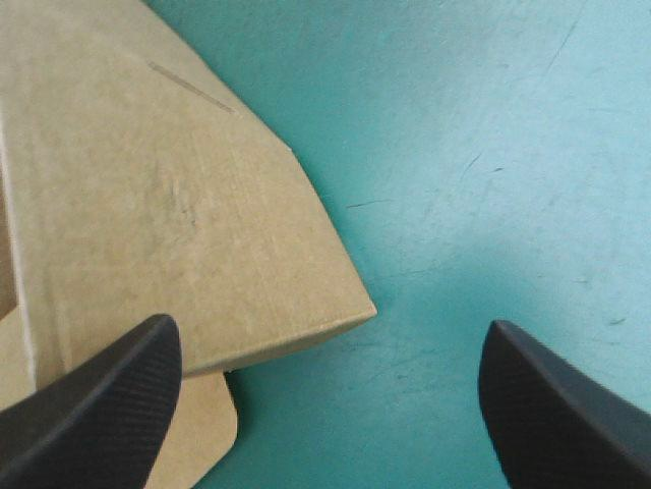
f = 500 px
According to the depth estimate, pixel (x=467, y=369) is 26.0 centimeters from the camera.
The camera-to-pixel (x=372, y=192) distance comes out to 28.0 centimeters.
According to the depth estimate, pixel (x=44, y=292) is 11.2 centimeters from the camera.
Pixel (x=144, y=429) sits 10.3 centimeters from the camera.
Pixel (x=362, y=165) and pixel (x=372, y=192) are 1.6 centimeters apart.
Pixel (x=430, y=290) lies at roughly 26.8 centimeters from the camera.
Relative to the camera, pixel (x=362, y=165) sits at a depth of 28.3 centimeters.
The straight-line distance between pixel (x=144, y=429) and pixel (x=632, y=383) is 22.9 centimeters.
